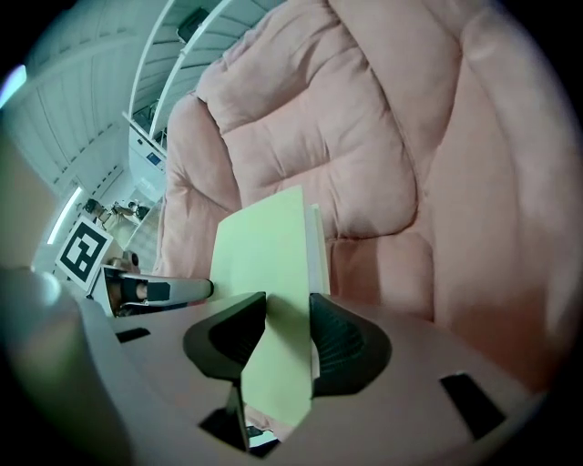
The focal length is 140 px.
Q: Camera-to-point [215, 166] range?
a. 11.5 in
b. 6.4 in
c. 3.6 in
d. 2.0 in
A: a
Q: What distance separates point [352, 217] from point [215, 166]?
a. 6.3 in
b. 12.6 in
c. 25.3 in
d. 50.8 in
A: b
Q: Could you figure out which of point [396, 190] and point [346, 149] is farther away?
a. point [346, 149]
b. point [396, 190]
A: a
Q: what is distance of point [376, 121] to the camera
a. 5.3 in
b. 8.4 in
c. 3.3 in
A: a
Q: how much further is point [267, 157] than point [352, 217] from the cam
a. 5.2 in
b. 3.5 in
c. 2.3 in
d. 7.9 in
A: c
Q: Looking at this photo, what's the depth of point [206, 114]?
a. 37.8 in
b. 72.7 in
c. 10.2 in
d. 19.7 in
A: c
Q: Next, the distance between point [396, 190] and point [206, 114].
a. 17.5 in
b. 33.5 in
A: a
